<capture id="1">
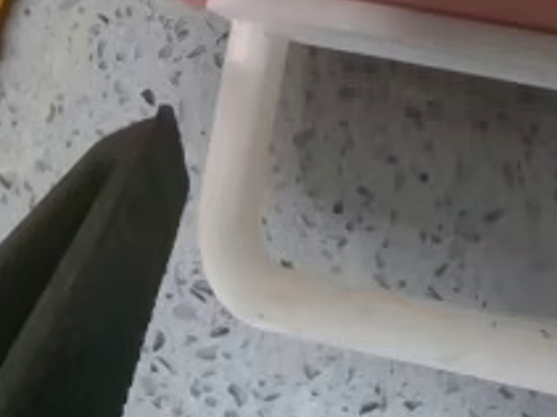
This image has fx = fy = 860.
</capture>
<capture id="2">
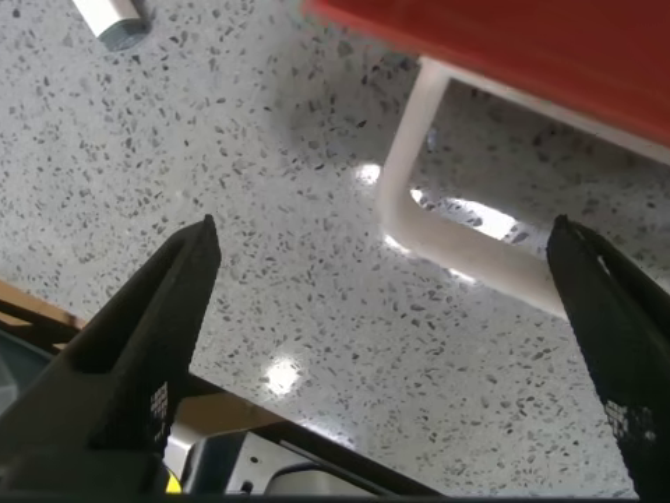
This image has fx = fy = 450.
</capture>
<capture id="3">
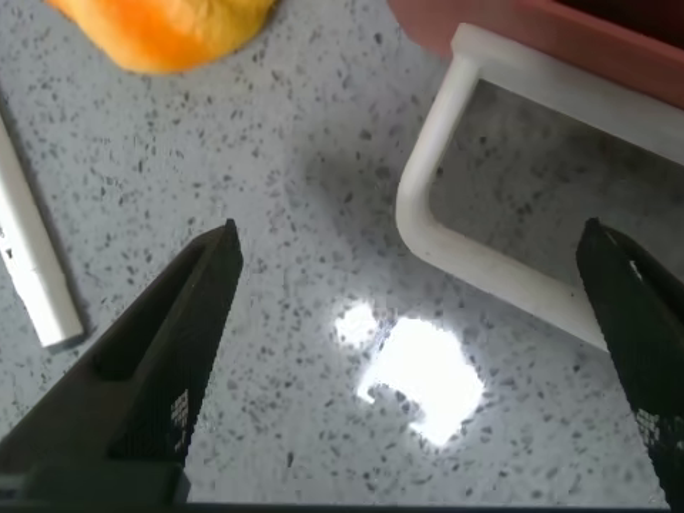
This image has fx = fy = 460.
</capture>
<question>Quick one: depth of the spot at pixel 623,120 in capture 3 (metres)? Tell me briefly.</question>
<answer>Roughly 0.116 meters from the viewpoint.</answer>
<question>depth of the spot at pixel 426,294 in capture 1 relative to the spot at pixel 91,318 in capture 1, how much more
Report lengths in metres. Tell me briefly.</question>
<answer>Something like 0.079 meters.</answer>
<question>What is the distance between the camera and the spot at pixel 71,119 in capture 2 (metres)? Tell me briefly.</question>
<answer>That's 0.183 meters.</answer>
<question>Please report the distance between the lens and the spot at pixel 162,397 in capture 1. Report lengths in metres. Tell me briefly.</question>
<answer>I'd say 0.196 meters.</answer>
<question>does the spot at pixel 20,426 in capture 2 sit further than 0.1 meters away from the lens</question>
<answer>Nope</answer>
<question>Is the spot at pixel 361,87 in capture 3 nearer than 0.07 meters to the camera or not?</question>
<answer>Nope</answer>
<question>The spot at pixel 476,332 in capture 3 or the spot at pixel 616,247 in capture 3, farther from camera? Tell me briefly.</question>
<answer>The spot at pixel 476,332 in capture 3, it's more distant.</answer>
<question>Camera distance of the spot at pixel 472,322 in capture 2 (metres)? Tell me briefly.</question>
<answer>0.172 meters.</answer>
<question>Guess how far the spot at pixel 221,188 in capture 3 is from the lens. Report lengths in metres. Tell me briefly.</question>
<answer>About 0.179 meters from the camera.</answer>
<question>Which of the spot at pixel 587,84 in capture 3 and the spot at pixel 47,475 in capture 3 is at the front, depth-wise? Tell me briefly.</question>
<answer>It's the spot at pixel 47,475 in capture 3.</answer>
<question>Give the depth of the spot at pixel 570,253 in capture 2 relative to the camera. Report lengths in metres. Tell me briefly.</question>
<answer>About 0.111 meters from the camera.</answer>
